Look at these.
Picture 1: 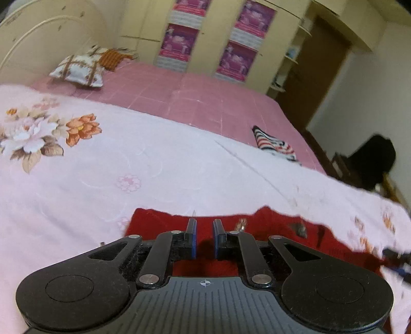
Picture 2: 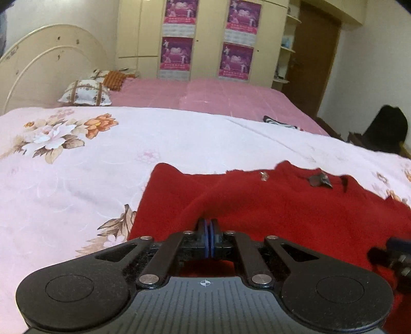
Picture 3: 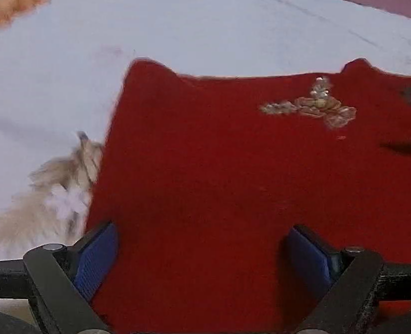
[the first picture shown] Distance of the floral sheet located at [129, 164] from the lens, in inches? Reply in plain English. I'd estimate 9.5 in.
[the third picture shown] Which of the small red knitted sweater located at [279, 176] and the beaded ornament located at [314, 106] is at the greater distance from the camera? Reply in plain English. The beaded ornament, it's more distant.
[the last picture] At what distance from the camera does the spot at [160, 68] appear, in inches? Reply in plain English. The depth is 7.8 in.
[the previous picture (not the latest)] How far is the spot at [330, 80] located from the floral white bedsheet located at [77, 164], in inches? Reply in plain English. Roughly 144.8 in.
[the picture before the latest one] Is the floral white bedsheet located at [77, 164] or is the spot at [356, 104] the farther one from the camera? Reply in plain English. Probably the spot at [356, 104].
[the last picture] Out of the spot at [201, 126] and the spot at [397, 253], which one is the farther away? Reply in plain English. The spot at [201, 126] sits farther back.
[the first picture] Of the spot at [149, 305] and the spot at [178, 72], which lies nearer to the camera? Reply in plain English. Going with the spot at [149, 305].
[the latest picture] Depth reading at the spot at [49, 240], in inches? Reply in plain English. The camera is 5.6 in from the spot at [49, 240].
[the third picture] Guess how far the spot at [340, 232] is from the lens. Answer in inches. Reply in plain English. The spot at [340, 232] sits about 5.9 in away.
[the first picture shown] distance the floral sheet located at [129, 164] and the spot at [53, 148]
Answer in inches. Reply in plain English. Somewhere around 4.9 in.
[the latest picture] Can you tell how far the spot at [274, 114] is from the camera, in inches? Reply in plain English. That's 7.9 in.
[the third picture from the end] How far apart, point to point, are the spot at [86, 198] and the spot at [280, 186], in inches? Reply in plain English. Approximately 11.5 in.
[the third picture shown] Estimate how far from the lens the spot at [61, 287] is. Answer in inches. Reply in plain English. Depth: 3.2 in.
